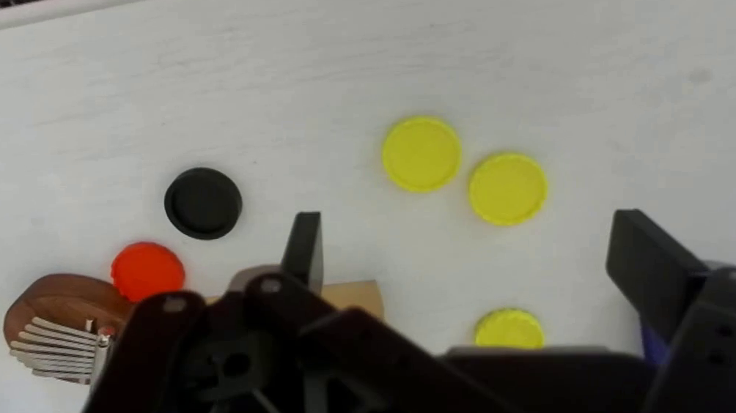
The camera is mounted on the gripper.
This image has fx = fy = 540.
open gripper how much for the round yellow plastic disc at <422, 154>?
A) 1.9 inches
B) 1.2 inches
B
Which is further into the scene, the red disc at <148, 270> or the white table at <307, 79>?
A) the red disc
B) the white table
A
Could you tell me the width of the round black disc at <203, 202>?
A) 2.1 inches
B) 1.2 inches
B
